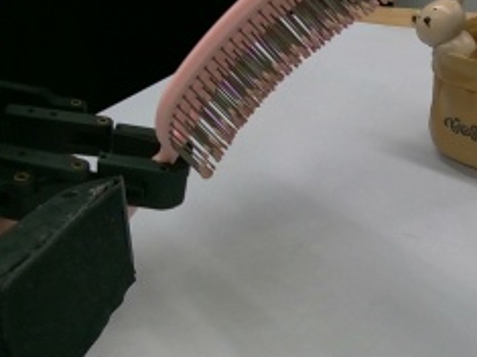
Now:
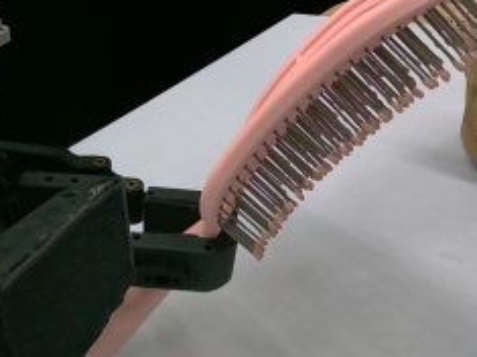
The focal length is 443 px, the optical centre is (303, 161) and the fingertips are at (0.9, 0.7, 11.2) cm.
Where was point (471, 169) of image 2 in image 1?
[438, 159]
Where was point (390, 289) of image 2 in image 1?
[352, 260]
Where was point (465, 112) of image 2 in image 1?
[432, 105]
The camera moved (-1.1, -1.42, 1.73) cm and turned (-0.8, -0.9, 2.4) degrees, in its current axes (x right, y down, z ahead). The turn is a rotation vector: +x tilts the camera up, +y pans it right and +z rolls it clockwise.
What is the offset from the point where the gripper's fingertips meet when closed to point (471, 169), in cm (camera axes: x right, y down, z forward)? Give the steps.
In image 1: (438, 159)
Lens distortion: small
Without the rotation = (438, 159) rotated by (0.8, 0.9, -2.4) degrees = (445, 147)
Shift in x = 445 - 471 = -26 px
Pixels from centre = 445 - 303 = 142 px
Depth = (focal length * move right - pixels from centre * move ahead) / shift = (443 * (-1.1) - 142 * 1.73) / (-26) = (-487.3 - 245.66) / (-26) = -732.96 / (-26) = 28.2 cm
Right of the camera = (x - centre x) * depth / focal length = (471 - 303) * 28.2 / 443 = 10.7 cm
Down from the camera = (y - centre y) * depth / focal length = (169 - 161) * 28.2 / 443 = 0.5 cm
From the fingertips = (right, down, depth) - fingertips = (10.7, 0.5, 28.2) - (0.9, 0.7, 11.2) = (9.8, -0.2, 17.0) cm
Would closing now pinch that exact spot? no
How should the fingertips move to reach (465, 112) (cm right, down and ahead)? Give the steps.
In image 1: (432, 105)
Lens distortion: small
Without the rotation = (432, 105) rotated by (0.8, 0.9, -2.4) degrees = (437, 93)
Shift in x = 437 - 465 = -28 px
Pixels from centre = 437 - 303 = 134 px
Depth = (focal length * move right - pixels from centre * move ahead) / shift = (443 * (-1.1) - 134 * 1.73) / (-28) = (-487.3 - 231.82) / (-28) = -719.12 / (-28) = 25.7 cm
Right of the camera = (x - centre x) * depth / focal length = (465 - 303) * 25.7 / 443 = 9.4 cm
Down from the camera = (y - centre y) * depth / focal length = (112 - 161) * 25.7 / 443 = -2.8 cm
From the fingertips = (right, down, depth) - fingertips = (9.4, -2.8, 25.7) - (0.9, 0.7, 11.2) = (8.5, -3.5, 14.5) cm
Would closing now pinch that exact spot? no
